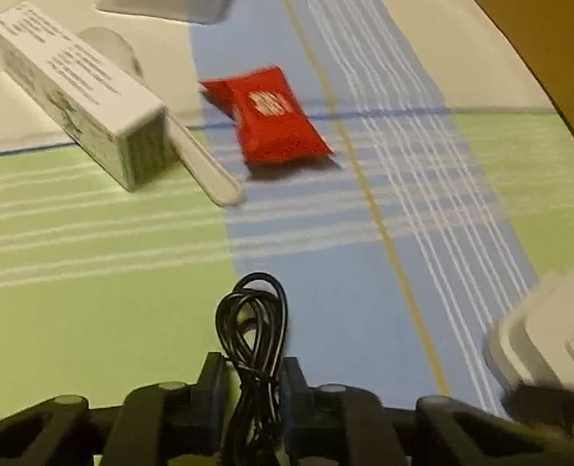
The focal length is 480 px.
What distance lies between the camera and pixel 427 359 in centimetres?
18.7

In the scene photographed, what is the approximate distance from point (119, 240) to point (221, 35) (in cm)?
15.0

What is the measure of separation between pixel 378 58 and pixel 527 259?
0.497 ft

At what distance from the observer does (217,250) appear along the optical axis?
0.20 meters

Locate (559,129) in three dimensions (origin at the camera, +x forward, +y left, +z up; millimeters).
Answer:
(286, -189, 73)

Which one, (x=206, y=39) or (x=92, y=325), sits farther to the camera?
(x=206, y=39)

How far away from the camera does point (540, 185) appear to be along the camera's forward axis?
9.96 inches

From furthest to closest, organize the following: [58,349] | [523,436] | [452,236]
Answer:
[452,236]
[58,349]
[523,436]

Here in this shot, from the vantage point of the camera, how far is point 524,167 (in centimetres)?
25.8

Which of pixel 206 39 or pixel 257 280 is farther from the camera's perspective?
pixel 206 39

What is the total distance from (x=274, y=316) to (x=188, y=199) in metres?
0.07

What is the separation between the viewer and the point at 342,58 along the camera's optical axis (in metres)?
0.28

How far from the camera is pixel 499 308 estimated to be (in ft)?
0.67

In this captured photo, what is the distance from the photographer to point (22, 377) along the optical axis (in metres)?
0.15

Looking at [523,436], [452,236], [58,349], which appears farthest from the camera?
[452,236]

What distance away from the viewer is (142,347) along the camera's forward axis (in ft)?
0.56

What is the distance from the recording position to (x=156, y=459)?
6.9cm

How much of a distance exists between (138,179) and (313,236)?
8.2 cm

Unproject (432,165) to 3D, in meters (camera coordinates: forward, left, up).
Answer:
(0.243, -0.077, 0.036)

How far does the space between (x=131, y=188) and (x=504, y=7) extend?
0.32 metres

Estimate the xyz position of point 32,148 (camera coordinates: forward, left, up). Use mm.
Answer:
(208, 124, 43)

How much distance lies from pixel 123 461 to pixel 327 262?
0.14 meters
